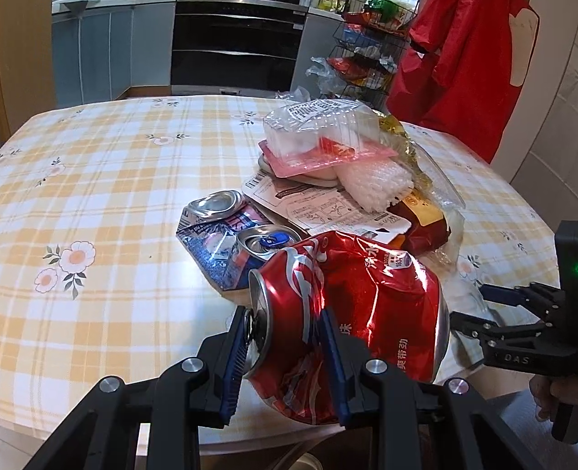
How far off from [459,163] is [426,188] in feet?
1.280

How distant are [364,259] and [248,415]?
12.2 centimetres

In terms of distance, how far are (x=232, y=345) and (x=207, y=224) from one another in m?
0.176

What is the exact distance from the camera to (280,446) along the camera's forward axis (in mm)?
145

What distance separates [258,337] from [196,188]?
0.757 ft

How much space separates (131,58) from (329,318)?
7.290ft

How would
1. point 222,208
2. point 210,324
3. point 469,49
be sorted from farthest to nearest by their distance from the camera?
point 469,49 > point 222,208 > point 210,324

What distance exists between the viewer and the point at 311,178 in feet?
0.896

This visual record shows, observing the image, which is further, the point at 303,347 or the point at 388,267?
the point at 388,267

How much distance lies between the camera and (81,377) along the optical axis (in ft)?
0.442

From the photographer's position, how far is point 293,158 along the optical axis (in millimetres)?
258

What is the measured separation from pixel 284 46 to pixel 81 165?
1862 millimetres

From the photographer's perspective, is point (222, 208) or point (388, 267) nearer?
point (388, 267)

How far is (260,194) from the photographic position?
280 mm

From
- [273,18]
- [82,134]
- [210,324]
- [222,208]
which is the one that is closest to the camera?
[210,324]

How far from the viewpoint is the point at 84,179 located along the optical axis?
0.272 meters

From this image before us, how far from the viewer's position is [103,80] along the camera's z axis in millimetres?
1207

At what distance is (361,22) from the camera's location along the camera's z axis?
1.109 m

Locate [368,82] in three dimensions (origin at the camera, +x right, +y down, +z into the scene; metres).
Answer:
(0.439, -0.837, 1.339)

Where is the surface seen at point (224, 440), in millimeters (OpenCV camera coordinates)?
(-39, 126, 136)

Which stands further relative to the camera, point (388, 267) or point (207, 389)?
point (388, 267)

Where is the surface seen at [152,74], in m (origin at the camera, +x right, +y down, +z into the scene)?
(-0.991, -1.186, 1.631)

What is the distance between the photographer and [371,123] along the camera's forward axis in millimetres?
265
